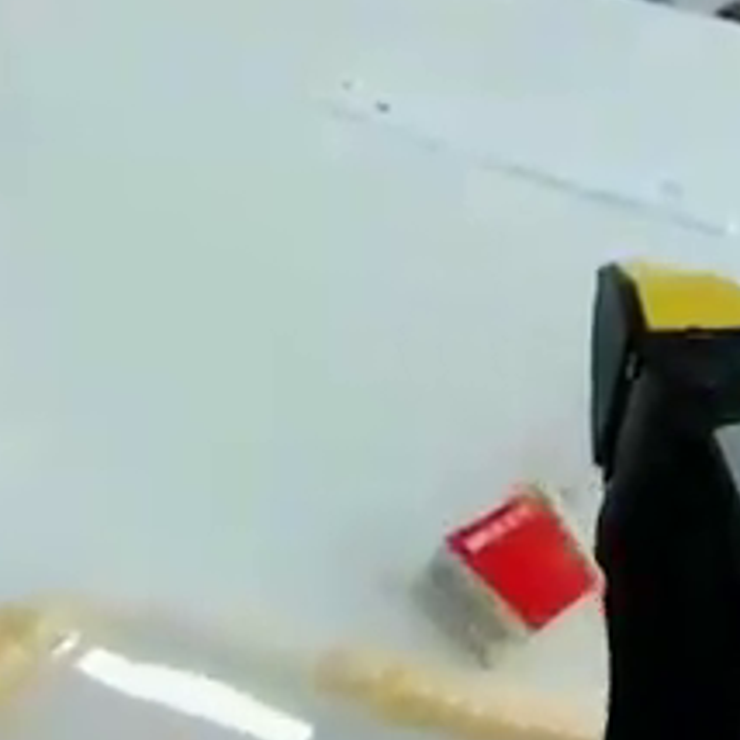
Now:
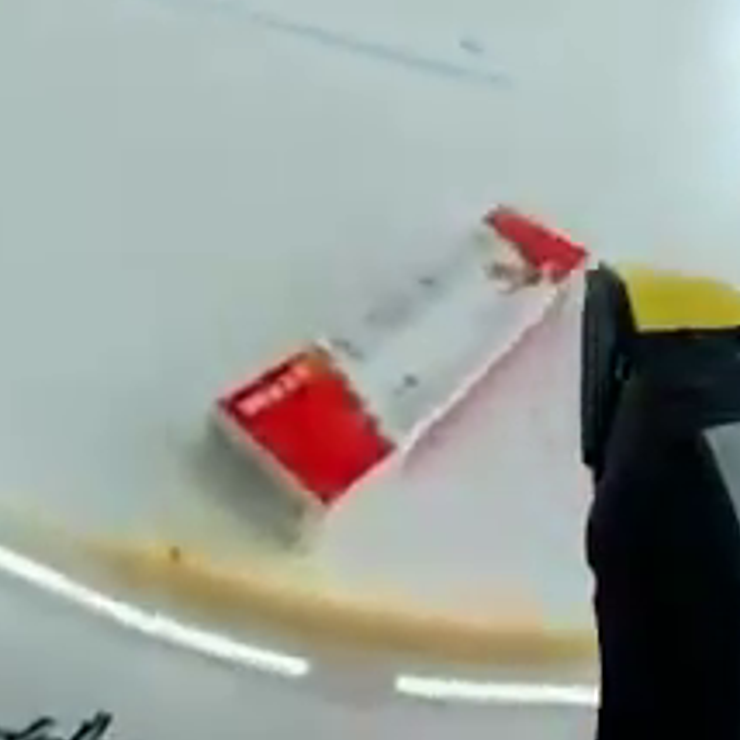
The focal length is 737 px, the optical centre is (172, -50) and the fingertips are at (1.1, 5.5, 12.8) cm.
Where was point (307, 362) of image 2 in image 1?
[527, 503]
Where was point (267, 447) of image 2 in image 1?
[487, 580]
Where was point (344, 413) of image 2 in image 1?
[558, 549]
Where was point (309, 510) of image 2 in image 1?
[514, 634]
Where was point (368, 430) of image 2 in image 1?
[579, 564]
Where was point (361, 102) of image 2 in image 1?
[571, 245]
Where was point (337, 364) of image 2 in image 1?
[554, 505]
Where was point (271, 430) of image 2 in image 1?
[490, 564]
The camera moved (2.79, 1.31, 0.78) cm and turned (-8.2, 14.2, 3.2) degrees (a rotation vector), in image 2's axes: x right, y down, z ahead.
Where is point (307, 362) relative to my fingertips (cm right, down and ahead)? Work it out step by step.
Match in image 1: (527, 503)
Lens distortion: too large to triangulate
Depth ≈ 17.3 cm
Right of the camera ≈ 3.6 cm
Down from the camera ≈ 11.1 cm
Offset = (right, down, depth) - fingertips = (3.6, 11.1, 17.3) - (1.1, 5.5, 12.8) = (2.5, 5.6, 4.5) cm
If I closed now, would that point be between the fingertips? no
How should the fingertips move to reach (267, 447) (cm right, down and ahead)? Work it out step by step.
Match in image 1: (487, 580)
Lens distortion: too large to triangulate
Depth ≈ 14.5 cm
Right of the camera ≈ 2.3 cm
Down from the camera ≈ 11.9 cm
Offset = (right, down, depth) - fingertips = (2.3, 11.9, 14.5) - (1.1, 5.5, 12.8) = (1.2, 6.4, 1.7) cm
If I closed now, would that point be between the fingertips? no
